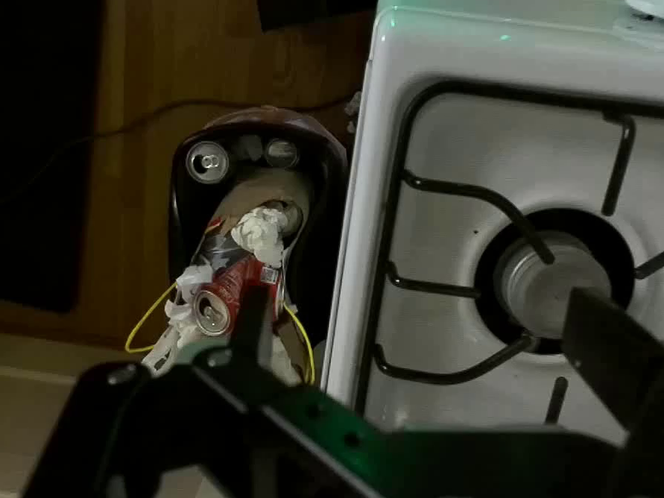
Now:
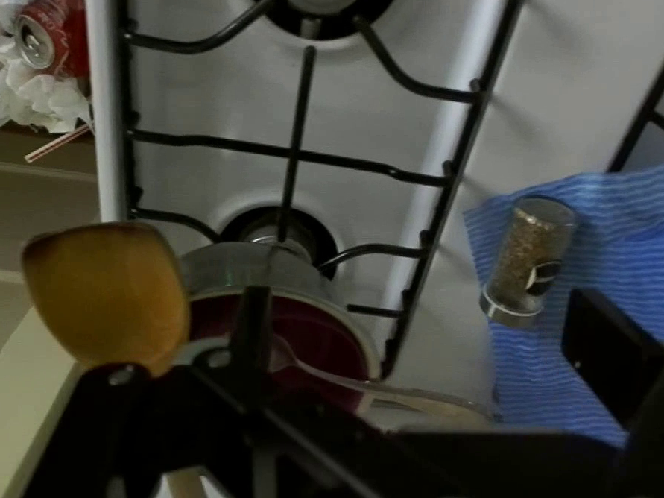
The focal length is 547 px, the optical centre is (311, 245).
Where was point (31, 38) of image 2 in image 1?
[209, 309]
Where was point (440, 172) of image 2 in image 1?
out of view
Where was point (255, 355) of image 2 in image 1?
on the gripper
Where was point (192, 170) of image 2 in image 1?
hidden
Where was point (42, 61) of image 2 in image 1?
[216, 328]
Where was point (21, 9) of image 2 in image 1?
[203, 285]
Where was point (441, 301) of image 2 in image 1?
out of view
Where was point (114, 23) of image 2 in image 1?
[360, 348]
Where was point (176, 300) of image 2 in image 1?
out of view
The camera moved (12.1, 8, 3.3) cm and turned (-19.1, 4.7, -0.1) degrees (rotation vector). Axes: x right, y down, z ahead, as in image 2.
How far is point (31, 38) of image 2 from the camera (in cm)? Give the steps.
Same point in image 1: (209, 309)
Lens distortion: small
With the camera's turn undone = (209, 309) rotated by (19.1, -4.7, 0.1) degrees = (159, 124)
Disparity in x = 159 − 31 = 128 px
Pixels from centre = 159 − 311 = -152 px
Depth = (focal length × move right − pixels from centre × move ahead) / disparity = (547 × 12.1 − (-152) × 3.3) / 128 = (6618.7 − (-501.6)) / 128 = 7120.3 / 128 = 55.6 cm
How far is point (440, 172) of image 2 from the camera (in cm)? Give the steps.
Same point in image 1: out of view, so can't triangulate
Depth ≈ 39.2 cm
